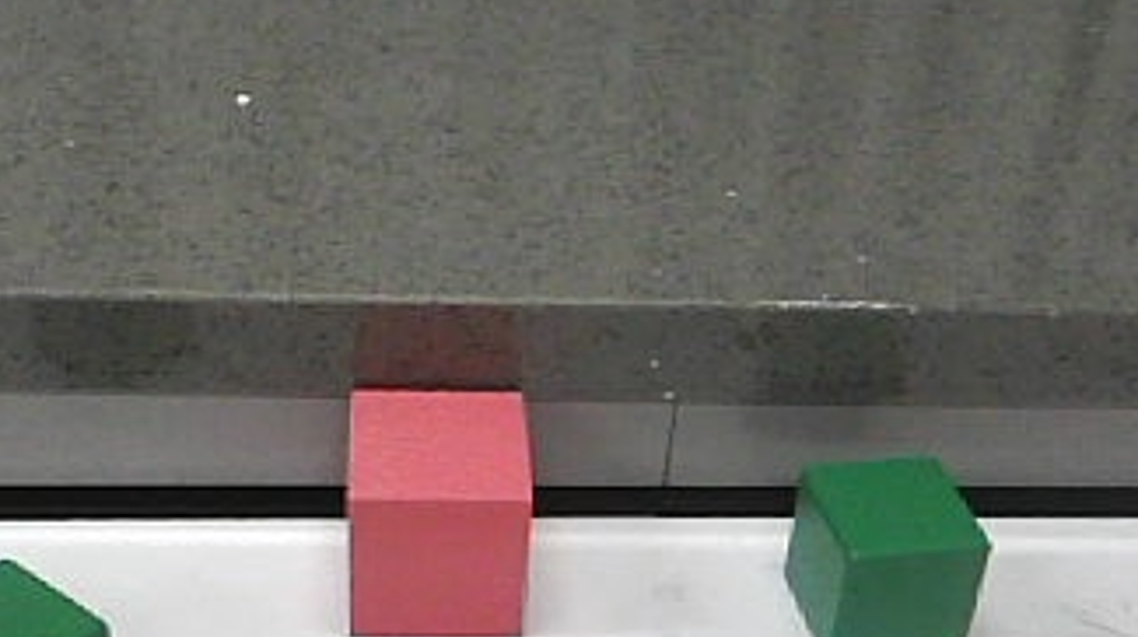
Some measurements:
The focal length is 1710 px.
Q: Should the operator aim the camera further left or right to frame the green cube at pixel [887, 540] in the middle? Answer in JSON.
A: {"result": "right"}
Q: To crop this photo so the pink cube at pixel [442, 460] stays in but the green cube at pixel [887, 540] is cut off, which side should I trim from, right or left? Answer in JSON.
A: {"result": "right"}
